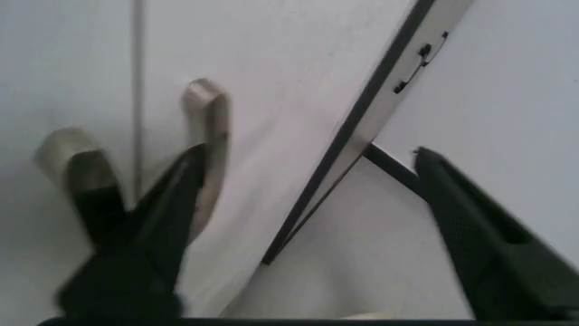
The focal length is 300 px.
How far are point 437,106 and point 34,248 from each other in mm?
1305

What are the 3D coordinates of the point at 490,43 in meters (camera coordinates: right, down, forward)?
(0.718, -0.432, 1.017)

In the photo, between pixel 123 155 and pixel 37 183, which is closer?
pixel 37 183

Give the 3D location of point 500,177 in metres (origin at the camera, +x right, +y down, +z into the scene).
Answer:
(0.896, 0.047, 1.212)

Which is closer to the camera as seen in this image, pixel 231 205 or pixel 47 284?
pixel 47 284

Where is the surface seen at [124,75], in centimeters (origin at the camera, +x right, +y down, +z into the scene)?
(-5.9, -3.3, 10.6)

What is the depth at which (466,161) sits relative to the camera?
1238 mm

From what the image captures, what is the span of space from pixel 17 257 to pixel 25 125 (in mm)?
51

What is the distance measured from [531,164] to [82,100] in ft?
4.741

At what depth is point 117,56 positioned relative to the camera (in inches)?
3.94

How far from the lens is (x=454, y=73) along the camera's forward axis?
1.085 meters

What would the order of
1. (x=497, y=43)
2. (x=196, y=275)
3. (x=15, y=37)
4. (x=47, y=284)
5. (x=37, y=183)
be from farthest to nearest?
(x=497, y=43)
(x=196, y=275)
(x=47, y=284)
(x=37, y=183)
(x=15, y=37)

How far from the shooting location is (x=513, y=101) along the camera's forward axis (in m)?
1.064

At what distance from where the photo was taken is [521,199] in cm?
118.7

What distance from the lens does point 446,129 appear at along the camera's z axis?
124.0 centimetres

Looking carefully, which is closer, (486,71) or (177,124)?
(177,124)

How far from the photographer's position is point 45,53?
8.1 cm

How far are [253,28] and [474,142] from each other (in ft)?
4.306

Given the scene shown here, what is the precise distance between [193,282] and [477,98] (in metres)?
1.231

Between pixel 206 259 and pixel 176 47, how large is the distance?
0.223 m

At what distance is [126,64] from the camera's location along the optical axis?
0.343 feet

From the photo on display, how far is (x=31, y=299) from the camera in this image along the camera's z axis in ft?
0.377

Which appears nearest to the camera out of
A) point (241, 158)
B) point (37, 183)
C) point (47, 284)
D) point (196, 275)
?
point (37, 183)
